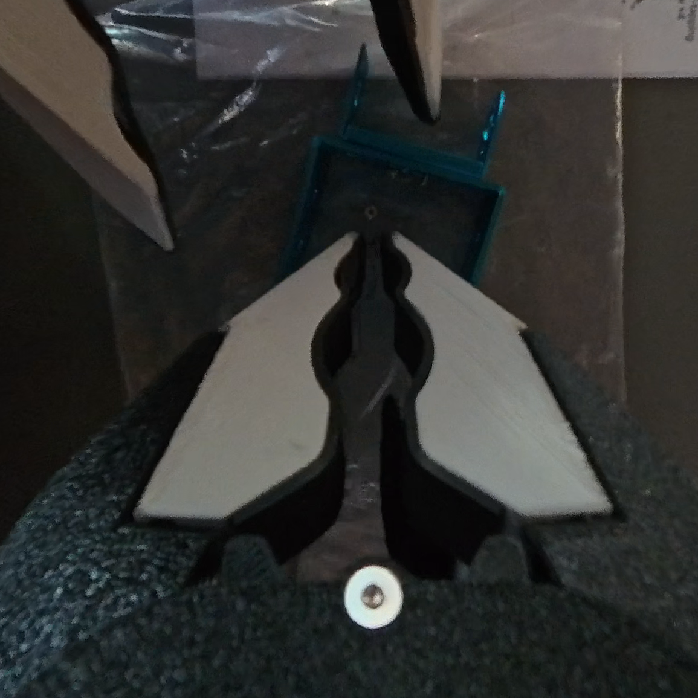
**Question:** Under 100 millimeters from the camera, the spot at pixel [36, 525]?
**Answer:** Yes

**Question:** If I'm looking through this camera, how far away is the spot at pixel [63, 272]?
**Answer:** 175 millimeters

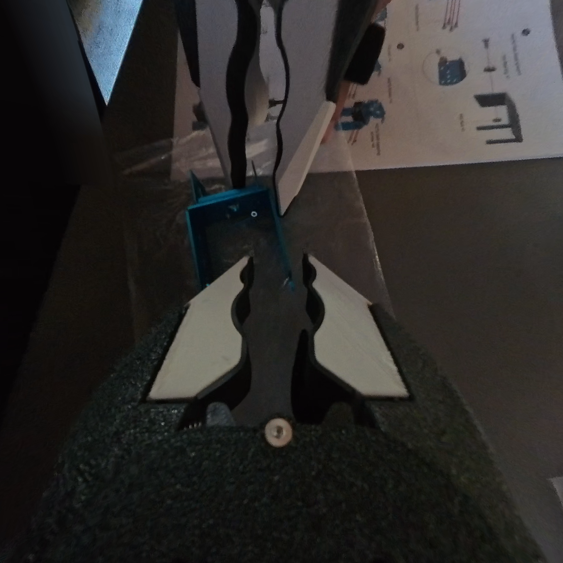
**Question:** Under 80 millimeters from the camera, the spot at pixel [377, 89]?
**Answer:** No

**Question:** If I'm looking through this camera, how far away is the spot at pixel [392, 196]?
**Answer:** 167 millimeters

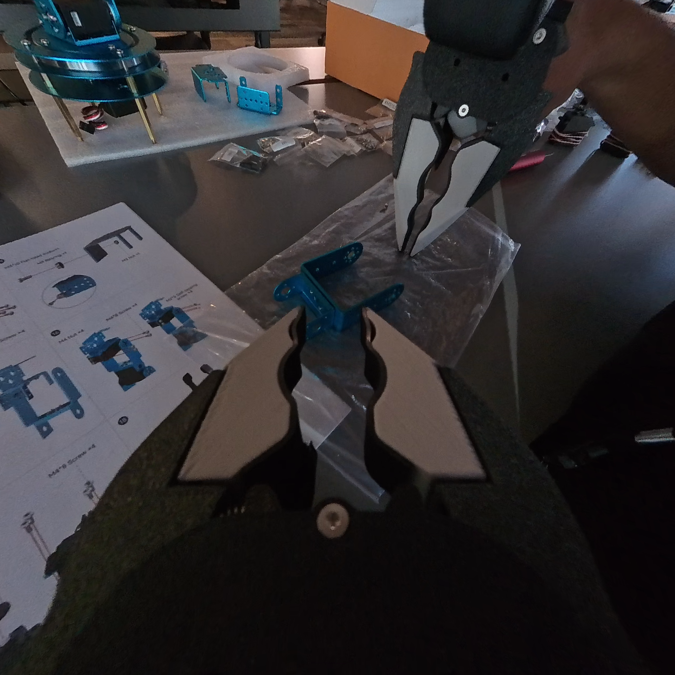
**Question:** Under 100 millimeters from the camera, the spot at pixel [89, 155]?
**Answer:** No

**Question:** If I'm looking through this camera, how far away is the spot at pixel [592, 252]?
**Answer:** 311 millimeters

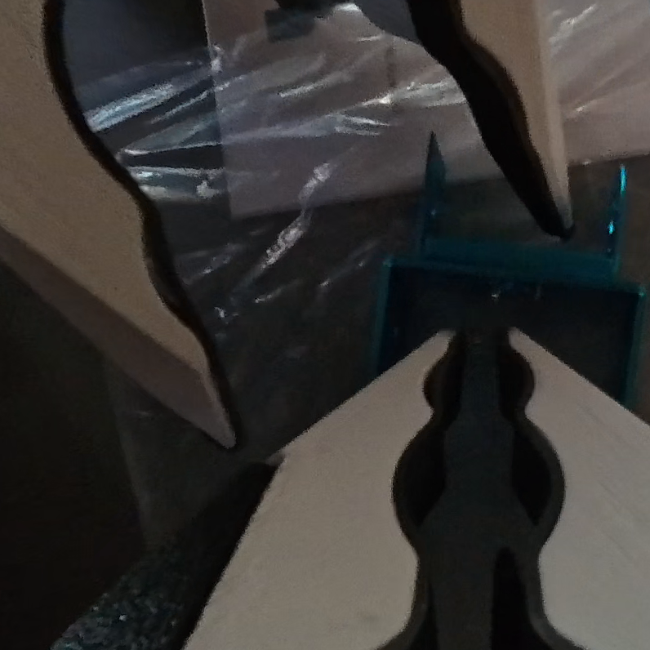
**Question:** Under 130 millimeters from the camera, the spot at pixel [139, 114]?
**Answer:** No

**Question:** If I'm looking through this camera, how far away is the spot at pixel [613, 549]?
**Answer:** 72 millimeters

